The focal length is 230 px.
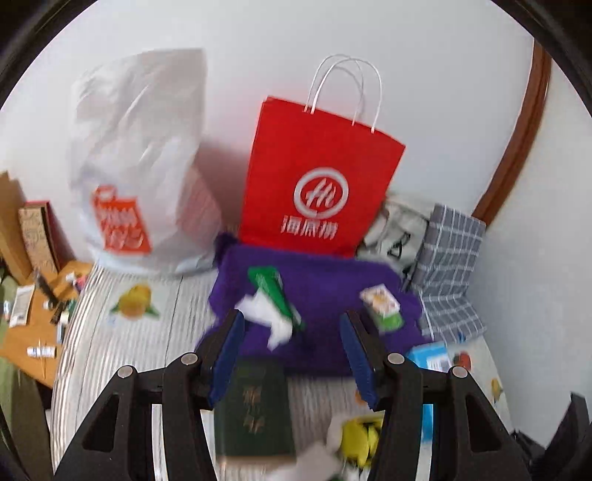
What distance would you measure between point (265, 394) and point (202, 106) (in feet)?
1.012

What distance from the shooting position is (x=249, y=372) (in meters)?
0.215

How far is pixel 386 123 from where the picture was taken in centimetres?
37.3

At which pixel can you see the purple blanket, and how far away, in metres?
(326, 296), 0.396 metres

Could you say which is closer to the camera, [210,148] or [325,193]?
[325,193]

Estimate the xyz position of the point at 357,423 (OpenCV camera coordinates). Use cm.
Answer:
(8.1, 20.6, 21.8)

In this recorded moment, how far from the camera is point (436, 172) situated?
18.34 inches

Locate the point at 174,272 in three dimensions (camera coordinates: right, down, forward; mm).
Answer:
(-182, 24, 318)

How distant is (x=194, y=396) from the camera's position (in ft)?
0.200

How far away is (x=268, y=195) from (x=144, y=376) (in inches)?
11.80

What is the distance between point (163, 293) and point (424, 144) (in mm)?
600

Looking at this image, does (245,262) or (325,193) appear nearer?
(325,193)

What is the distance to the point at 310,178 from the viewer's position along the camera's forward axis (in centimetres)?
31.6

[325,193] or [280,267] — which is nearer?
[325,193]

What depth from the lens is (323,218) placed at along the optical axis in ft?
1.210

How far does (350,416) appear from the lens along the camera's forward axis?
0.251 m

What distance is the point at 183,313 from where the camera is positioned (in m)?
0.301

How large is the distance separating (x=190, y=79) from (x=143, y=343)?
32.2cm
